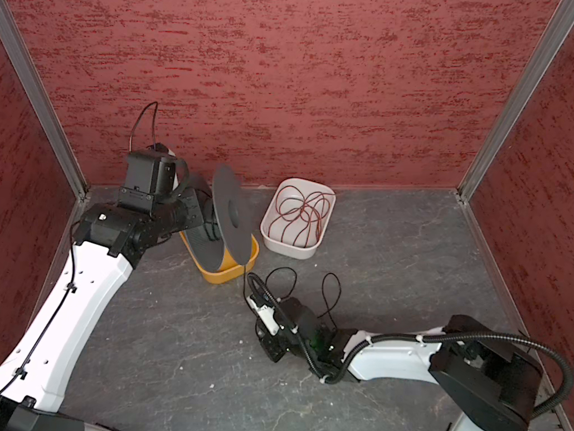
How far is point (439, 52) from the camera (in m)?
0.929
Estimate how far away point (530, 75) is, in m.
0.949
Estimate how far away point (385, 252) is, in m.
1.096
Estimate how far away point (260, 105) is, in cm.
103.6
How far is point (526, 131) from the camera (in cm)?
100.8
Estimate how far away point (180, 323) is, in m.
0.962
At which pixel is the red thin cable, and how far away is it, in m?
(301, 212), 1.175 m
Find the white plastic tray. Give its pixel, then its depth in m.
(298, 211), 1.179 m
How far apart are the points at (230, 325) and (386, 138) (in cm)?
65.7
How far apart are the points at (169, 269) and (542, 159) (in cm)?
94.7
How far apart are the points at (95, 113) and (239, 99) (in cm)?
38.7
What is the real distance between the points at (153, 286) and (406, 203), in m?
0.769
